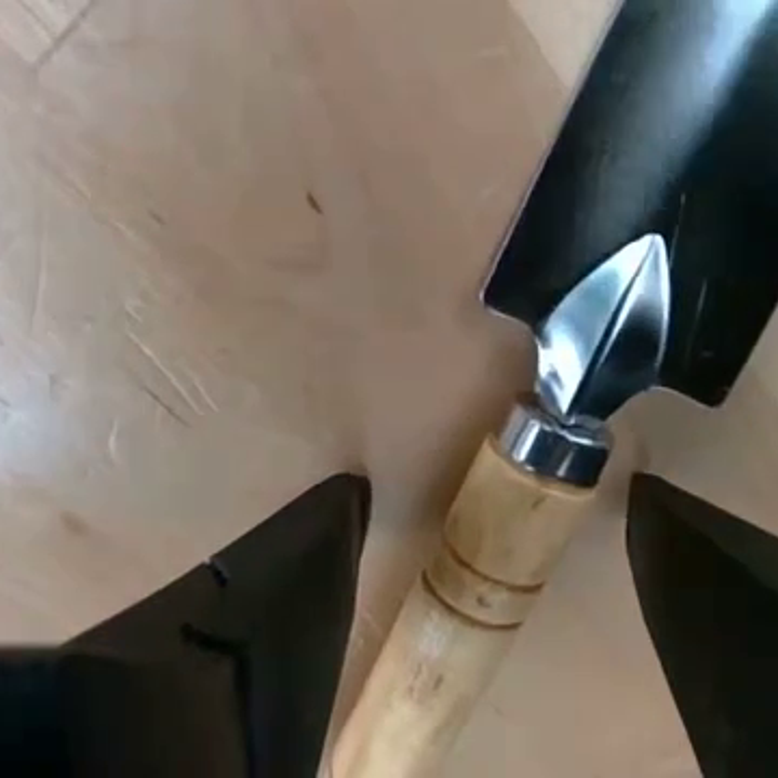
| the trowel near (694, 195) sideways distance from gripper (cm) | 1.9 right |
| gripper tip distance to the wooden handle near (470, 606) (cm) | 2.0 |
